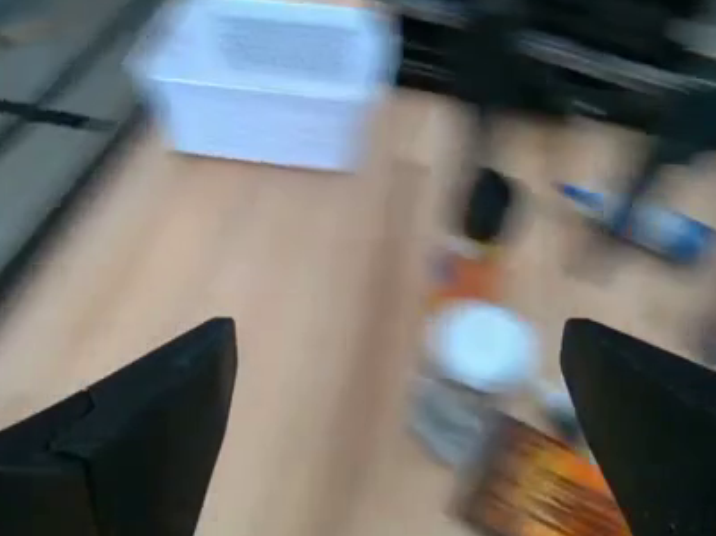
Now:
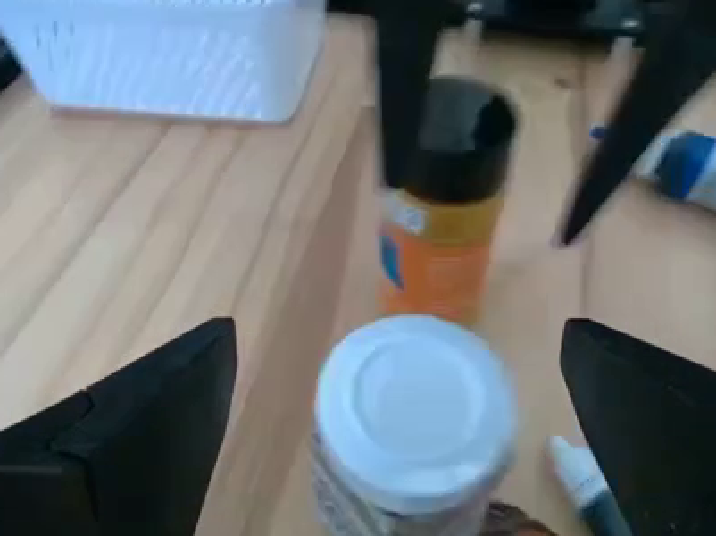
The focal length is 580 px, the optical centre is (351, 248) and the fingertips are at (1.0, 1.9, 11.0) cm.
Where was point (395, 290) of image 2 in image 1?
[448, 292]
